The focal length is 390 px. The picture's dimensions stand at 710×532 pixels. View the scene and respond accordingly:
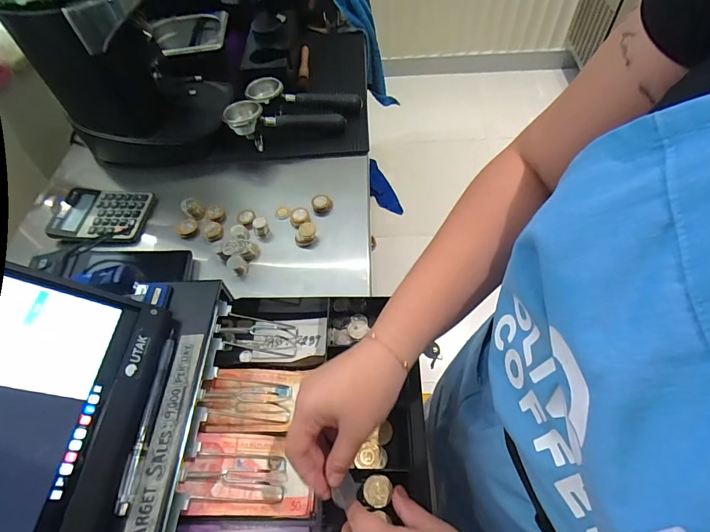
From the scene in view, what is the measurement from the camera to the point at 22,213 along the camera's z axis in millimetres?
1047

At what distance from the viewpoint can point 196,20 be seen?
0.882 m

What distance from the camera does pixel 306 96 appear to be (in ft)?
2.453

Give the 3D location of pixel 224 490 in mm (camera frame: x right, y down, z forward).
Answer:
(-123, 211, 363)

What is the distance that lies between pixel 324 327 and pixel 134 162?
53.8cm

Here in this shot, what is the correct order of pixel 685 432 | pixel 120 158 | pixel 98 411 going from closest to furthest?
1. pixel 685 432
2. pixel 98 411
3. pixel 120 158

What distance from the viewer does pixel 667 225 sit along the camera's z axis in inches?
5.91

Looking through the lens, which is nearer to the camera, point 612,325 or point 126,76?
point 612,325

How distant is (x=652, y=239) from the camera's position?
154 mm

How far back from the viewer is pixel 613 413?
6.10 inches

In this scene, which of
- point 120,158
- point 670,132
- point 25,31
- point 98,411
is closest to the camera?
point 670,132

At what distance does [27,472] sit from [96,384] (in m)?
0.075

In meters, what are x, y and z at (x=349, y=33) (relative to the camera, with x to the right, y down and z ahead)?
(-0.015, -0.608, 1.009)

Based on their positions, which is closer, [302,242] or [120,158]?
[302,242]

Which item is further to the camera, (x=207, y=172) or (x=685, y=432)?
(x=207, y=172)

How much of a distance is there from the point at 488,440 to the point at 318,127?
0.610m

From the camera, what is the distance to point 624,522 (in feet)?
0.476

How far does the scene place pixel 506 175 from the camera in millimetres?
322

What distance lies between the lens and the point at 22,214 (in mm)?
1048

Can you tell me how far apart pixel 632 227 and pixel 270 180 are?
2.295 ft

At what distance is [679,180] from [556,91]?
2564 mm

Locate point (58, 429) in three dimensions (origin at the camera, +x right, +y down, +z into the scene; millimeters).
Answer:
(-245, 135, 320)

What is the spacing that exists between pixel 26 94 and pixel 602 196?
115.7cm
